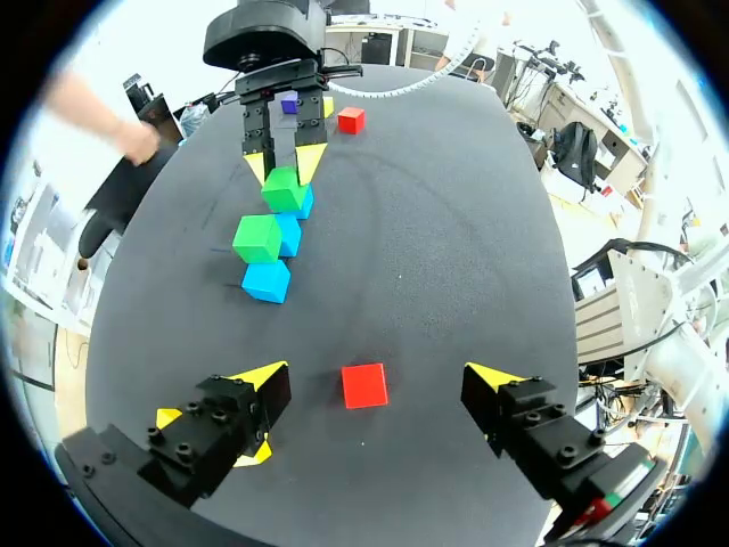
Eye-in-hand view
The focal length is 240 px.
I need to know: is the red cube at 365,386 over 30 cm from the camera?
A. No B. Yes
A

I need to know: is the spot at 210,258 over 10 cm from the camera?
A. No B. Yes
B

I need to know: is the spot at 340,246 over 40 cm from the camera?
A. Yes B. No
B

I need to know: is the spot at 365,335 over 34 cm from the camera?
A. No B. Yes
A

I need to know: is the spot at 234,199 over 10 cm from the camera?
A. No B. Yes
B

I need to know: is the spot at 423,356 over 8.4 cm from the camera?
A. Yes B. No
A

